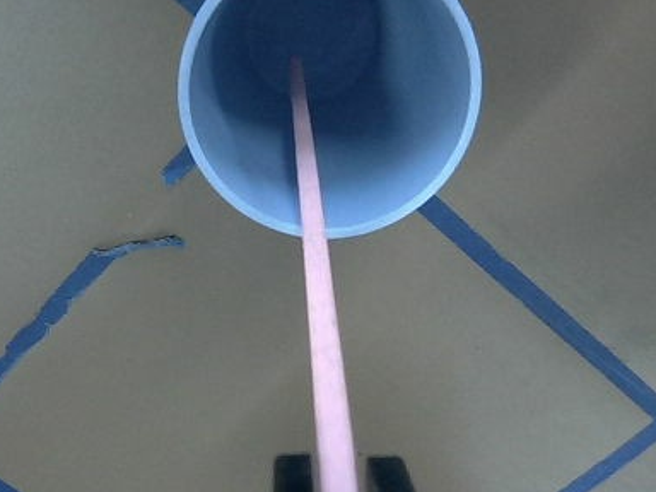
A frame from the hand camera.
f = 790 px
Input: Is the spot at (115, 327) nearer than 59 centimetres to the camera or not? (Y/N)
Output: Y.
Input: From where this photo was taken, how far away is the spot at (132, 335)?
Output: 34.7 centimetres.
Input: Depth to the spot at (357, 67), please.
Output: 30.4 centimetres.
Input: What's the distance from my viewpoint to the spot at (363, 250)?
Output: 33.5 centimetres.
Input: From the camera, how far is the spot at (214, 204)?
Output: 32.4 centimetres.
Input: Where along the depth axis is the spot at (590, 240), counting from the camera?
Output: 33.9 centimetres.
